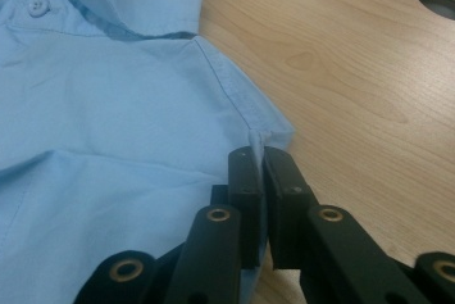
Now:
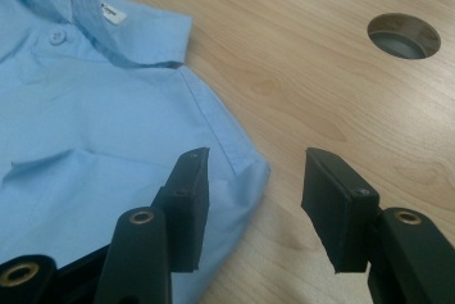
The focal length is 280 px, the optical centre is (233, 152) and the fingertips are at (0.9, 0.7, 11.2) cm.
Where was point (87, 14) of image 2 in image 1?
out of view
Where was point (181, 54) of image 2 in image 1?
[194, 23]
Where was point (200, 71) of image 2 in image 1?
[220, 42]
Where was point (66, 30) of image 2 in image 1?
out of view
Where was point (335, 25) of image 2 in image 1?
out of view
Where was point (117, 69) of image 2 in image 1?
[115, 44]
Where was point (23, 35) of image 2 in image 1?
out of view
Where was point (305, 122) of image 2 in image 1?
[356, 101]
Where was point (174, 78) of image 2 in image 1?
[188, 50]
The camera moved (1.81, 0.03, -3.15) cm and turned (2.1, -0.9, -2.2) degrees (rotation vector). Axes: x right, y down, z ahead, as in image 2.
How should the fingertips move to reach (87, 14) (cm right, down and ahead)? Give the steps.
In image 1: out of view, so can't triangulate
Depth ~ 16.7 cm
Right of the camera = (x - centre x) * depth / focal length = (87 - 233) * 16.7 / 280 = -8.7 cm
Down from the camera = (y - centre y) * depth / focal length = (14 - 152) * 16.7 / 280 = -8.2 cm
From the fingertips = (right, down, depth) - fingertips = (-8.7, -8.2, 16.7) - (0.9, 0.7, 11.2) = (-9.6, -8.9, 5.5) cm
Would the fingertips close on that exact spot? no
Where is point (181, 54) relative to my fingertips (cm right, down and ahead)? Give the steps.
In image 1: (194, 23)
Lens distortion: small
Without the rotation = (194, 23) rotated by (-2.1, 0.9, 2.2) degrees = (204, 34)
Shift in x = 204 - 181 = 23 px
Pixels from centre = 204 - 233 = -29 px
Depth = (focal length * move right - pixels from centre * move ahead) / shift = (280 * 1.81 - (-29) * (-3.15)) / 23 = (506.8 - 91.35) / 23 = 415.45 / 23 = 18.1 cm
Right of the camera = (x - centre x) * depth / focal length = (181 - 233) * 18.1 / 280 = -3.4 cm
Down from the camera = (y - centre y) * depth / focal length = (54 - 152) * 18.1 / 280 = -6.3 cm
From the fingertips = (right, down, depth) - fingertips = (-3.4, -6.3, 18.1) - (0.9, 0.7, 11.2) = (-4.3, -7.0, 6.9) cm
Would the fingertips close on that exact spot? no
